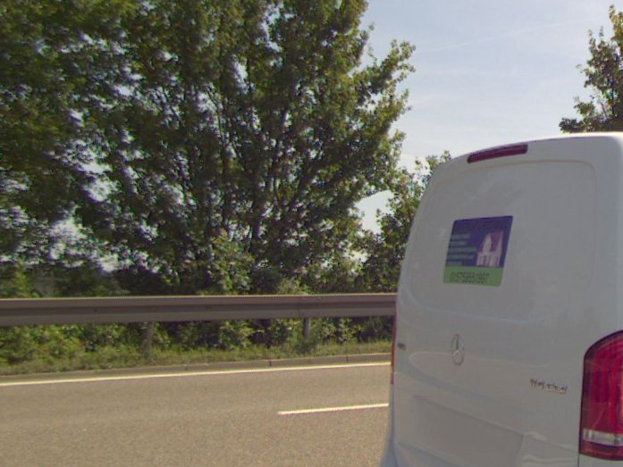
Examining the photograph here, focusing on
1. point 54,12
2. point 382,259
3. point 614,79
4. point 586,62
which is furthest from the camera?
point 586,62

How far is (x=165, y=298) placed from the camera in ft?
7.04

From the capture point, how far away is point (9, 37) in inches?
555

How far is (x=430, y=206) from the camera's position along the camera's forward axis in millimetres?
2338

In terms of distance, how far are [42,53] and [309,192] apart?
1456 centimetres

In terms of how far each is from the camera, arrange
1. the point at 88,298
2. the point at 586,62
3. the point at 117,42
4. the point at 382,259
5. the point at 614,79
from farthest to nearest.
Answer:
1. the point at 586,62
2. the point at 614,79
3. the point at 117,42
4. the point at 382,259
5. the point at 88,298

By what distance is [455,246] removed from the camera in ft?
7.68

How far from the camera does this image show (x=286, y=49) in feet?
51.3

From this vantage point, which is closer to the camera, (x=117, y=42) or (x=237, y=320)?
(x=237, y=320)

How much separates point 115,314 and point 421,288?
0.73 metres

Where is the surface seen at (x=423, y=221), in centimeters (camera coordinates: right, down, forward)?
(30, -3, 233)

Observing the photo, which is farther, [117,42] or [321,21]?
[117,42]

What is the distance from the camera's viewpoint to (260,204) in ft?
7.35

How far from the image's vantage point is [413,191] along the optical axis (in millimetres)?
2356

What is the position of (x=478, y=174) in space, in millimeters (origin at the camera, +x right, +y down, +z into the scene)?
(462, -157, 2410)

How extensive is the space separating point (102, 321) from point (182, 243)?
0.79 ft

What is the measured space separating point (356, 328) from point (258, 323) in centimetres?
24

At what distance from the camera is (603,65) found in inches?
722

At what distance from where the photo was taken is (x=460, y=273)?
233 cm

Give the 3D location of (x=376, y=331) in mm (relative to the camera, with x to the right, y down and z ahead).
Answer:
(165, 235, 2208)

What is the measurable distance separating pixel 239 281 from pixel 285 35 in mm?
13835

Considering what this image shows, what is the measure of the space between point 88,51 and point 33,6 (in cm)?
100

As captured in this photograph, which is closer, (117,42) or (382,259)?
(382,259)
